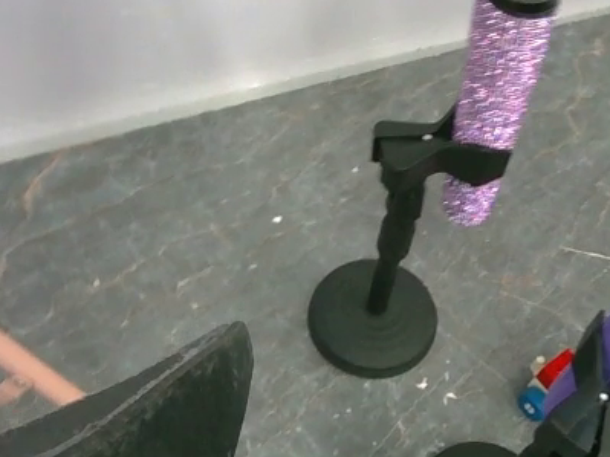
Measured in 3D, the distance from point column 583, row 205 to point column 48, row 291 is 50.0 centimeters.
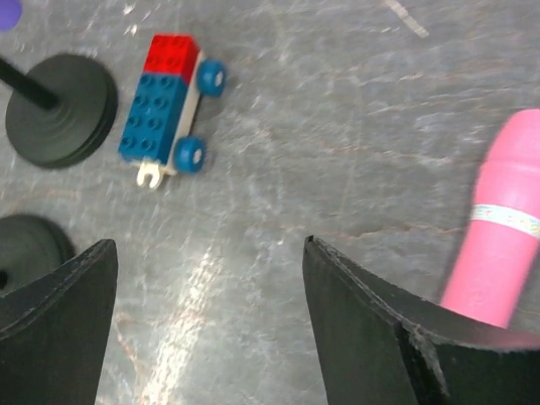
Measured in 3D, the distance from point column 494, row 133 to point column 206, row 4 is 24.5 centimeters.
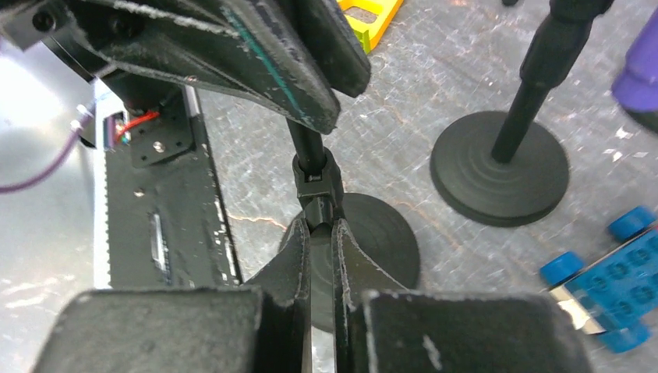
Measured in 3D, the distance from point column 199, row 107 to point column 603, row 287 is 40.0 centimeters.
